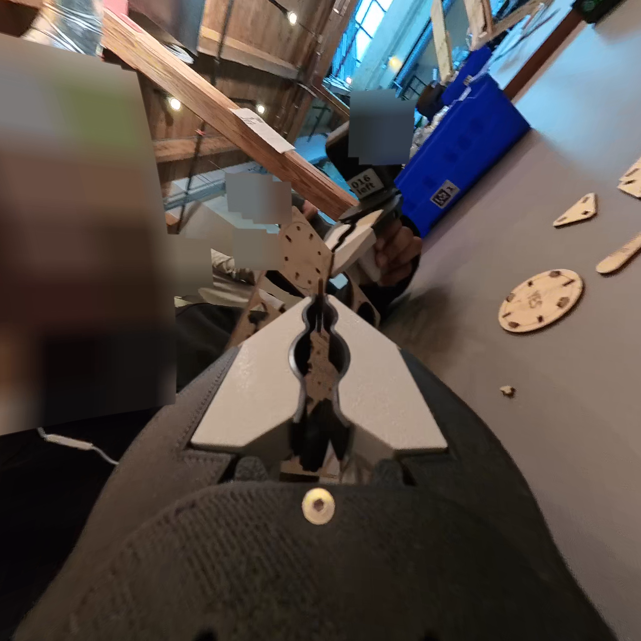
Query: At what distance from the camera does the spot at (200,330) appear? [cm]
Result: 40.8 cm
Query: Can you tell if the spot at (538,241) is closer to the camera than the spot at (323,209)? Write 1 for yes and 0 for no.
Result: 1
Query: The spot at (206,145) — depth? [cm]
Result: 405.9 cm
Query: At what distance from the camera does the spot at (559,474) appear? [cm]
Result: 12.0 cm
Query: Camera-to-spot at (203,424) range? [cm]
Result: 6.9 cm
Query: How far back from the lens is the spot at (191,345)? [cm]
Result: 37.7 cm
